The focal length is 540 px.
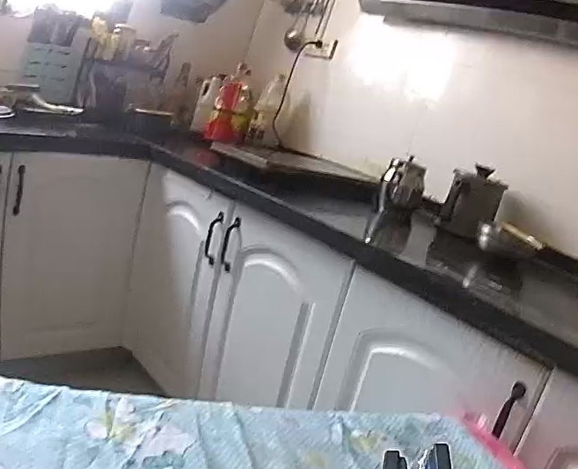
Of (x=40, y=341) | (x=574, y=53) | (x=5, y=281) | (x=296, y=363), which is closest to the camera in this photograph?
(x=296, y=363)

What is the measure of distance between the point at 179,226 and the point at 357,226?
1.859 ft

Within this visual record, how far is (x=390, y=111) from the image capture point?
5.293 feet

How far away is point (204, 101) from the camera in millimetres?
1884

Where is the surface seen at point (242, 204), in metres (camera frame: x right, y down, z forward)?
(-0.103, -0.068, 1.188)

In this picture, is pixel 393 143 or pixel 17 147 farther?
pixel 393 143

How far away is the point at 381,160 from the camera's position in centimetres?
161.6

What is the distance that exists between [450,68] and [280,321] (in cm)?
88.5

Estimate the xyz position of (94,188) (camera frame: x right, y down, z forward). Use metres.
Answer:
(-0.541, -0.144, 1.439)

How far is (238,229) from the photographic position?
120.1 centimetres

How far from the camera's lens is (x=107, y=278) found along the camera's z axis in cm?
155.8

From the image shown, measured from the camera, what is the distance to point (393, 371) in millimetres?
861

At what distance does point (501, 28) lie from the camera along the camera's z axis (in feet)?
4.24

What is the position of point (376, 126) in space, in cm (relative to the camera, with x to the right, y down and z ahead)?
(25.7, -33.7, 164.7)

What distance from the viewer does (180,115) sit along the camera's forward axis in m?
1.97

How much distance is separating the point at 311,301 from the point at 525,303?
1.325 ft

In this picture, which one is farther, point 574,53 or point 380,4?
point 380,4

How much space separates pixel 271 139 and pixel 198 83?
1.361 ft

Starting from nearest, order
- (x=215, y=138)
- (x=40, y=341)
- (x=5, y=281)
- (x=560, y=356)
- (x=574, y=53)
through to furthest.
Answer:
(x=560, y=356) < (x=574, y=53) < (x=5, y=281) < (x=40, y=341) < (x=215, y=138)

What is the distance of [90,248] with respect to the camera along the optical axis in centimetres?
148.7

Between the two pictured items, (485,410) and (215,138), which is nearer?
(485,410)

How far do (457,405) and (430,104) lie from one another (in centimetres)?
98.8

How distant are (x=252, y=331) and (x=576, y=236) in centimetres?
77.8
